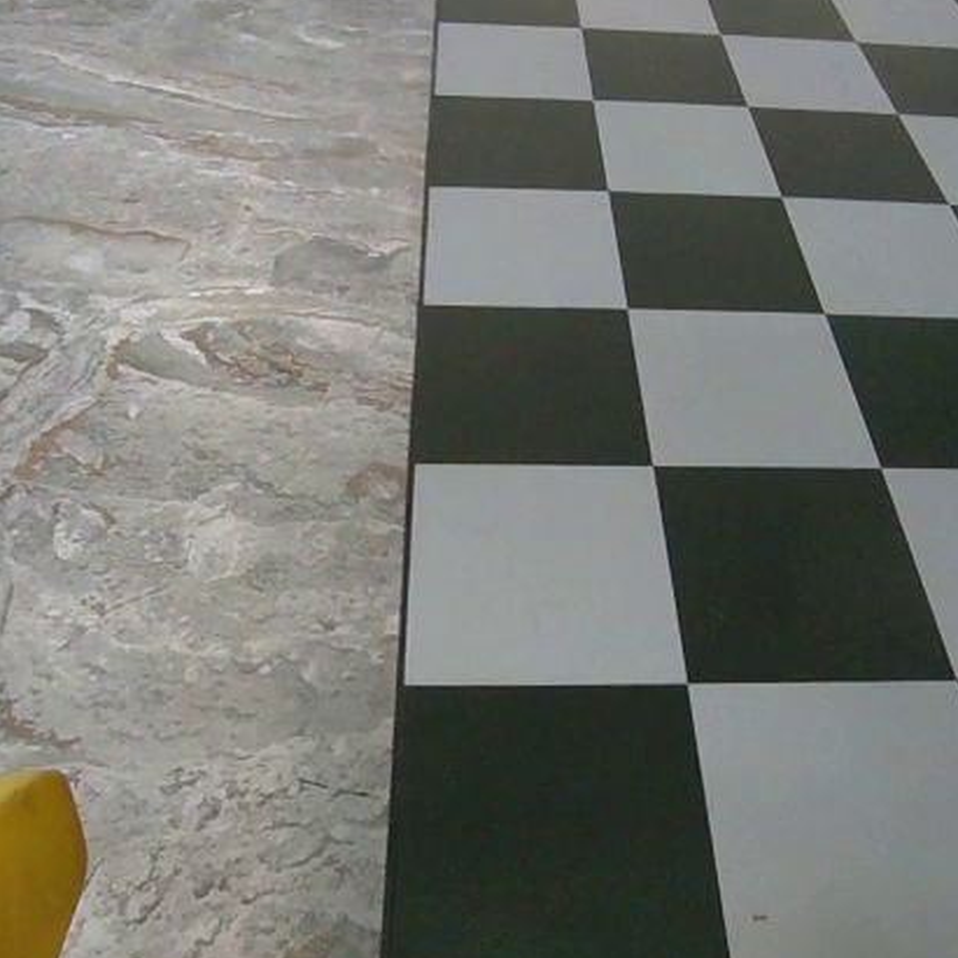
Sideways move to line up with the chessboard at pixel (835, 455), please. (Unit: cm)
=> right by 5.4
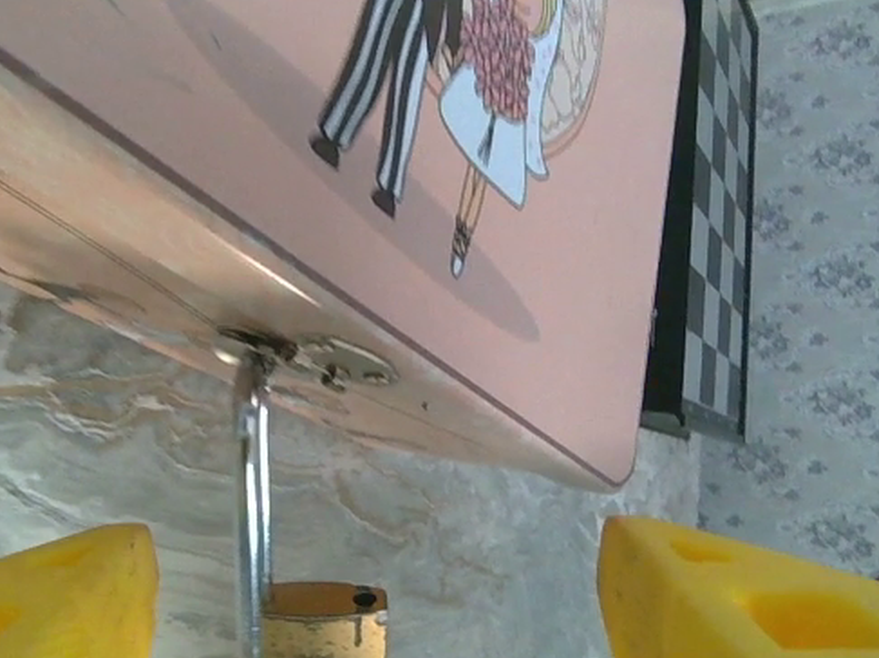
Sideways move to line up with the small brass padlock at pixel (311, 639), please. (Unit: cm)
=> left by 1.1
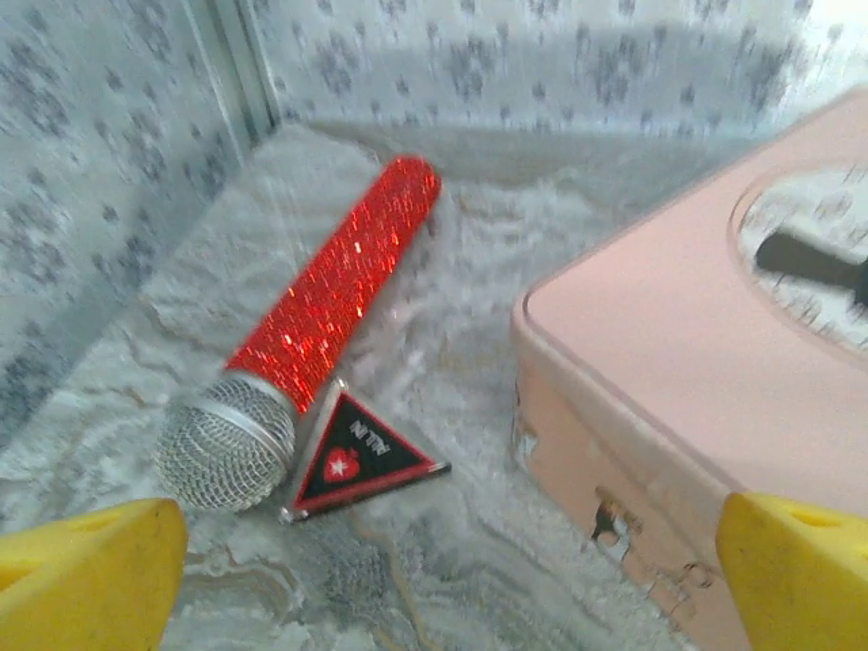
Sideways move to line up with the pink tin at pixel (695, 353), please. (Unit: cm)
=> right by 7.0
